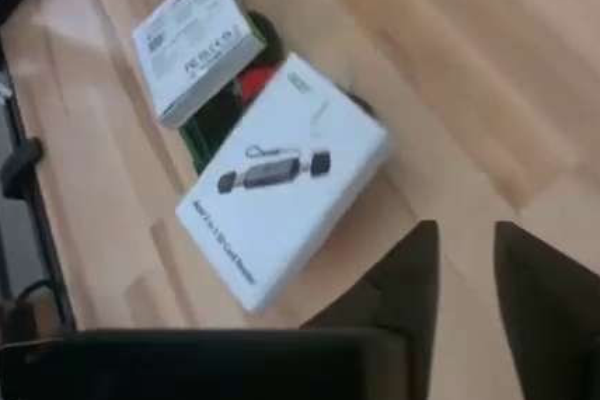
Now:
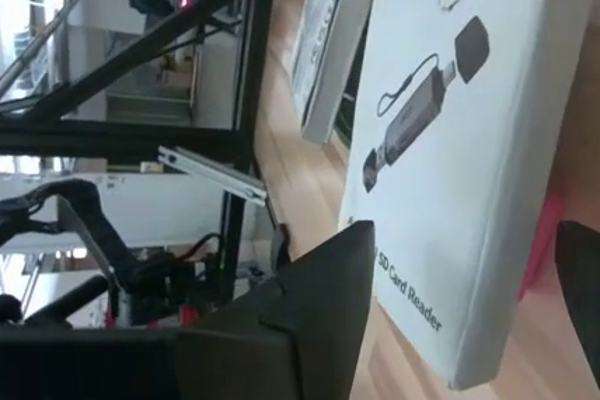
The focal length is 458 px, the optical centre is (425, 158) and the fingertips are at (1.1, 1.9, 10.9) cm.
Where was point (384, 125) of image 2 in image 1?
[248, 164]
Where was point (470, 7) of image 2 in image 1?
[328, 145]
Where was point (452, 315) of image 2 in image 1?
[263, 279]
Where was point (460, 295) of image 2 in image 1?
[272, 272]
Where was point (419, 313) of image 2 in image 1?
[241, 273]
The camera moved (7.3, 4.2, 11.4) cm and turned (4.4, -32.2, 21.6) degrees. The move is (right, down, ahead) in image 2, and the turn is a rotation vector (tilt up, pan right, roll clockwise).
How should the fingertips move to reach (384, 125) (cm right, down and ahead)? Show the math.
In image 1: (248, 164)
Lens distortion: small
With the camera's turn undone = (248, 164) rotated by (-4.4, 32.2, -21.6) degrees = (529, 213)
Shift in x = 529 - 384 = 145 px
Pixels from centre = 529 - 425 = 104 px
Depth = (focal length * move right - pixels from centre * move ahead) / shift = (458 * 7.3 - 104 * 11.4) / 145 = (3343.4 - 1185.6) / 145 = 2157.8 / 145 = 14.9 cm
Right of the camera = (x - centre x) * depth / focal length = (384 - 425) * 14.9 / 458 = -1.3 cm
Down from the camera = (y - centre y) * depth / focal length = (125 - 158) * 14.9 / 458 = -1.1 cm
Offset = (right, down, depth) - fingertips = (-1.3, -1.1, 14.9) - (1.1, 1.9, 10.9) = (-2.4, -3.0, 4.0) cm
Between the fingers? no
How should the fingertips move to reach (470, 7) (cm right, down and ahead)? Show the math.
In image 1: (328, 145)
Lens distortion: small
With the camera's turn undone = (328, 145) rotated by (-4.4, 32.2, -21.6) degrees = (597, 168)
Shift in y = 168 - 7 = 161 px
Pixels from centre = 168 - 158 = 10 px
Depth = (focal length * move down - pixels from centre * move ahead) / shift = (458 * 4.2 - 10 * 11.4) / 161 = (1923.6 - 114) / 161 = 1809.6 / 161 = 11.2 cm
Right of the camera = (x - centre x) * depth / focal length = (470 - 425) * 11.2 / 458 = 1.1 cm
Down from the camera = (y - centre y) * depth / focal length = (7 - 158) * 11.2 / 458 = -3.7 cm
Offset = (right, down, depth) - fingertips = (1.1, -3.7, 11.2) - (1.1, 1.9, 10.9) = (0.0, -5.6, 0.3) cm
Between the fingers? no
